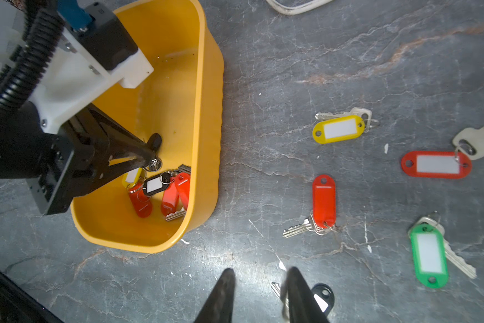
Q: With the camera held level facing north, which way from centre lies the red-tagged key at (324, 207), west or east?
a) west
b) east
A: b)
Q: If the gripper needs to reach the red-tagged key at (324, 207), does it go left or right from the camera's viewpoint?
a) right
b) left
A: a)
Q: To get the yellow-tagged key at (341, 129) out of the picture by the longest sideways route, do I slide it left or right?
a) left
b) right
A: a)
